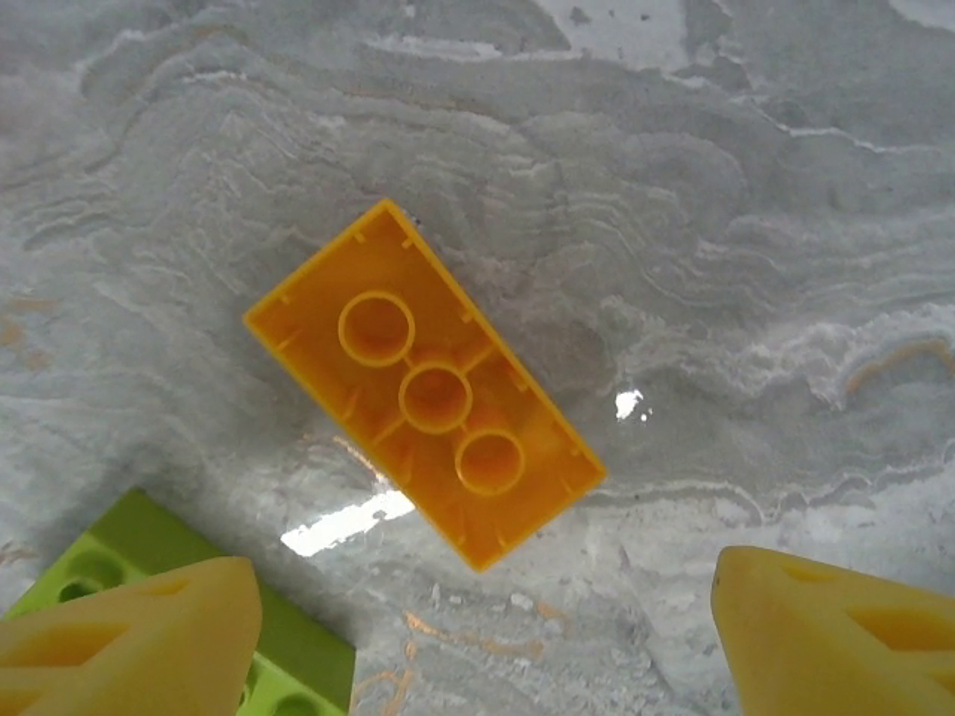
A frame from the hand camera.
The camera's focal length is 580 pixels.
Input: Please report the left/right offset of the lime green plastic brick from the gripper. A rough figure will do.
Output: Left by 37 millimeters
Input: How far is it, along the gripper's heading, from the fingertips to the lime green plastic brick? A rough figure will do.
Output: Approx. 12 millimeters
